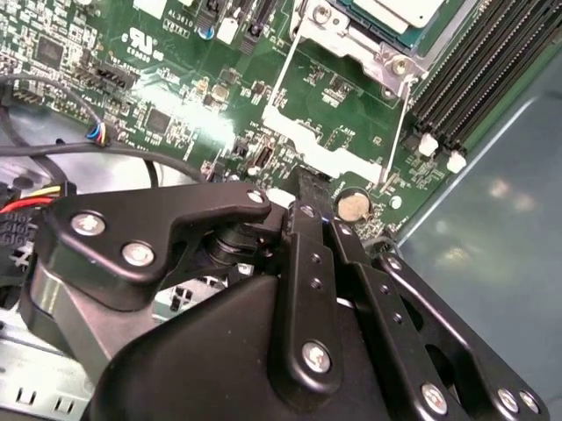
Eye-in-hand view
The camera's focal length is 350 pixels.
Query: Find the distance between the round coin battery seen at (353,206) and point (281,78).
A. 44 millimetres
B. 22 millimetres
C. 86 millimetres
D. 11 millimetres
Result: C
Query: Point (411,281) is how far from point (446,312)?
A. 24 millimetres
B. 14 millimetres
Result: B
Query: Please report the distance between the lens and the round coin battery seen at (353,206).
A. 408 millimetres
B. 788 millimetres
C. 211 millimetres
Result: C
